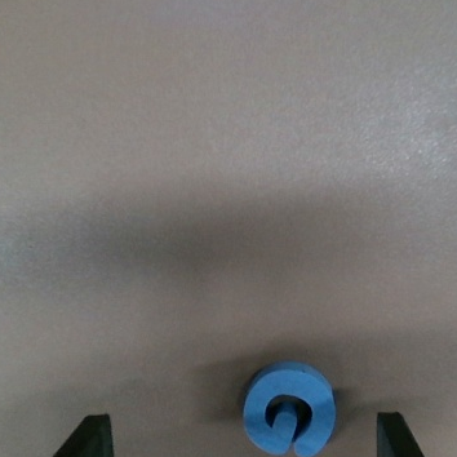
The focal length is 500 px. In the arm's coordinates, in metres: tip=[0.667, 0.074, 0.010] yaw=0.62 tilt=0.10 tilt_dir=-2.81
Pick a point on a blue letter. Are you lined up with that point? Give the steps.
Blue letter: pixel (291, 409)
Where the gripper would land: (248, 413)
Gap right in the picture ≈ 0.014 m
Gap up in the picture ≈ 0.001 m
Picture right, in the arm's axes = (cos(yaw), sin(yaw)) = (cos(0.62), sin(0.62)) = (0.814, 0.581)
Picture up, in the arm's axes = (-sin(yaw), cos(yaw)) = (-0.581, 0.814)
Move = gap right · picture right + gap up · picture up = 0.014 · (0.814, 0.581) + 0.001 · (-0.581, 0.814) = (0.011, 0.009) m
New position = tip + move = (0.667, 0.074) + (0.011, 0.009) = (0.678, 0.083) m
Length of the move = √(0.011² + 0.009²) = 0.014 m
Lined up (within 0.02 m)? 0.014 < 0.02, so yes
